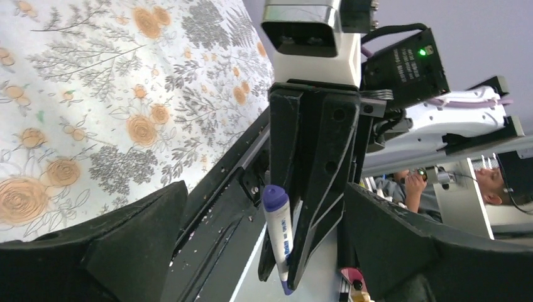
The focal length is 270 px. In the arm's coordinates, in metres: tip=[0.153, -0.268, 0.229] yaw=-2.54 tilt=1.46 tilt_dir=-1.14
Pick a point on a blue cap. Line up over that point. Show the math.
Blue cap: pixel (274, 196)
Spot straight below the gripper: (73, 233)
Gap right in the image ≈ -0.013 m (as if seen from straight overhead; perspective puts the point's pixel right of the landing spot)
Gap up in the image ≈ -0.012 m (as if seen from straight overhead; perspective puts the point's pixel above the landing spot)
Image right, in the arm's axes = (cos(yaw), sin(yaw)) = (cos(-2.54), sin(-2.54)) = (-0.824, -0.566)
Image up, in the arm's axes = (-sin(yaw), cos(yaw)) = (0.566, -0.824)
Move = gap right × image right + gap up × image up = -0.013 × (-0.824, -0.566) + (-0.012) × (0.566, -0.824) = (0.004, 0.017) m
Target = tip + move = (0.153, -0.268) + (0.004, 0.017) = (0.157, -0.251) m
Length of the move = √(0.004² + 0.017²) = 0.017 m
Already lined up (within 0.02 m)? 0.017 < 0.02, so yes
